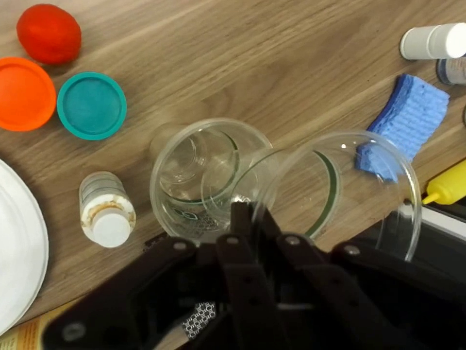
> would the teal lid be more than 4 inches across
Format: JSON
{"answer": false}
